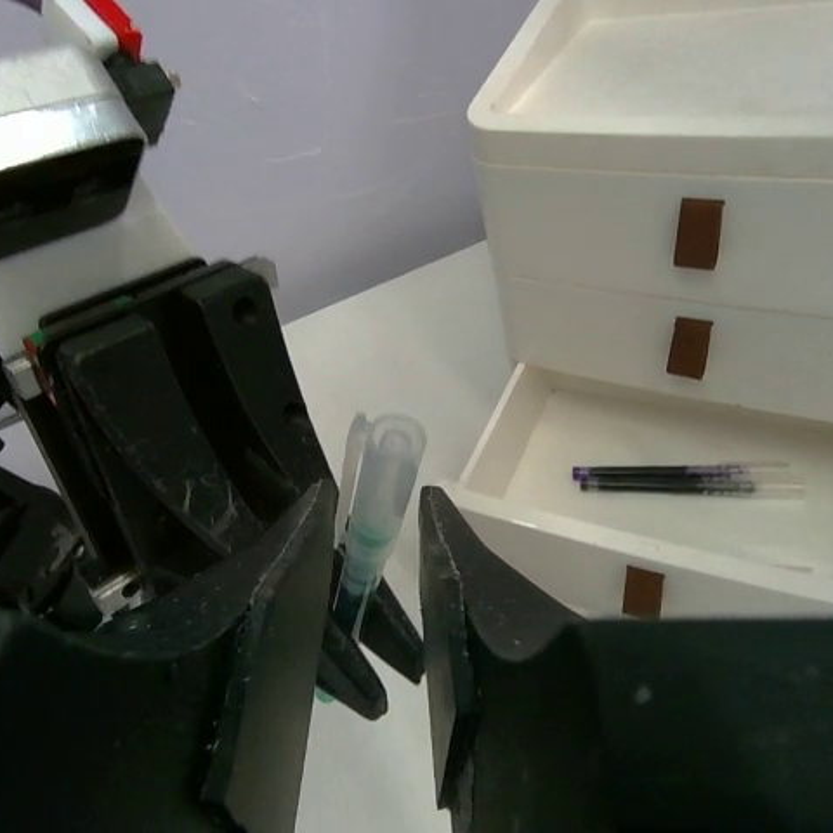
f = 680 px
**Question:** In image terms, is the smooth boxy white plastic drawer at (823, 554) left of the end effector?
**Answer:** No.

**Question:** camera to the smooth boxy white plastic drawer at (823, 554) distance pls
(Unit: cm) Number only.
**Answer:** 41.5

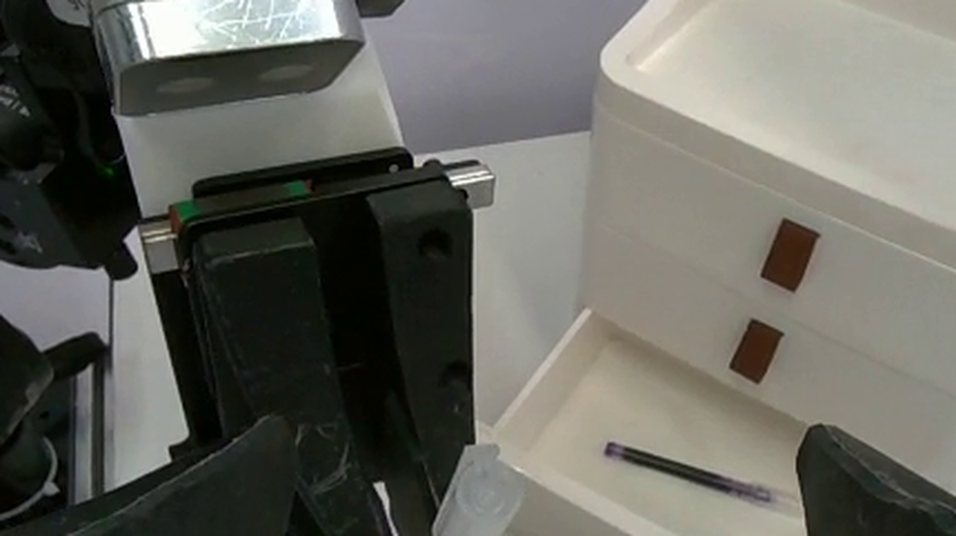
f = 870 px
**Question:** In image terms, is the purple-black pen at (739, 488) left of the end effector?
**Answer:** No.

**Question:** camera to the purple-black pen at (739, 488) distance pls
(Unit: cm) Number only.
**Answer:** 57.6

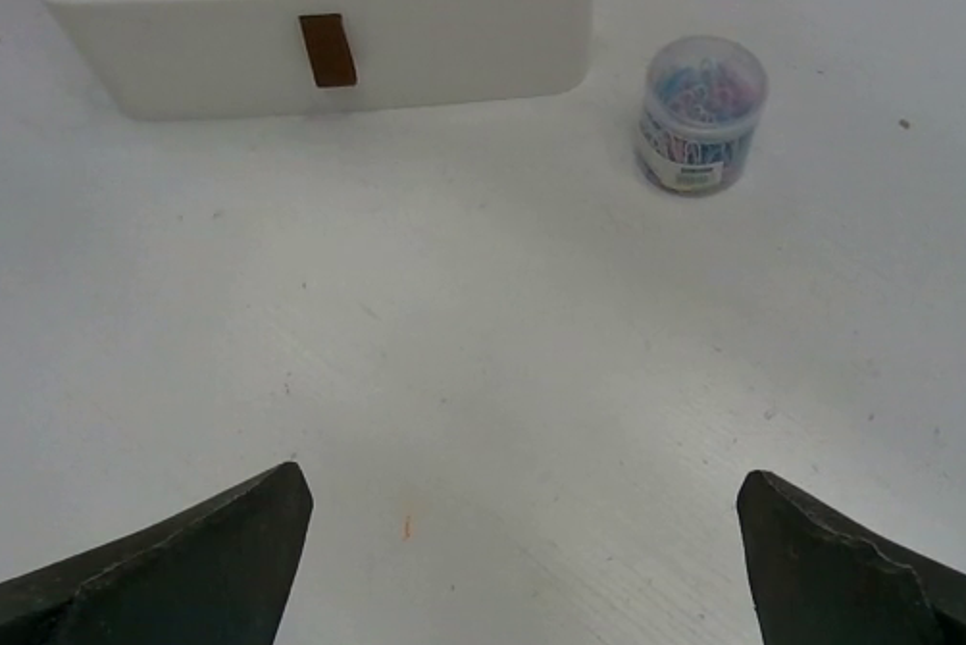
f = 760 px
**Question:** In image terms, is the smooth boxy white plastic drawer at (181, 41) left of the end effector?
**Answer:** Yes.

**Question:** camera to the smooth boxy white plastic drawer at (181, 41) distance pls
(Unit: cm) Number only.
**Answer:** 37.1

